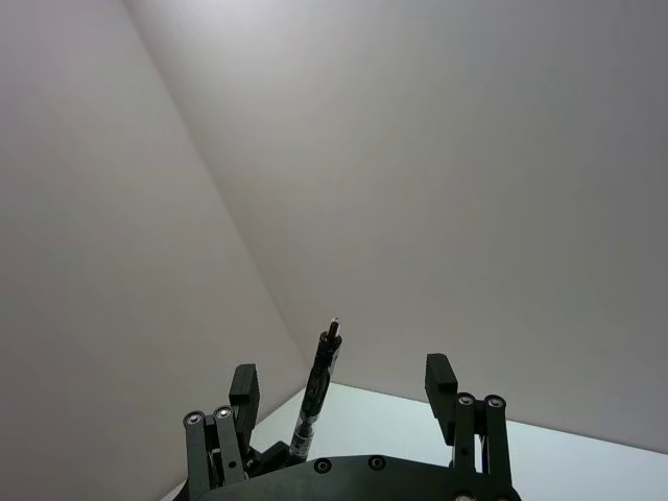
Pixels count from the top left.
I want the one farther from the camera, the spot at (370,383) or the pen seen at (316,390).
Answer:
The spot at (370,383)
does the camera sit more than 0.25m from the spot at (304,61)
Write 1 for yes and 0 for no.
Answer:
1
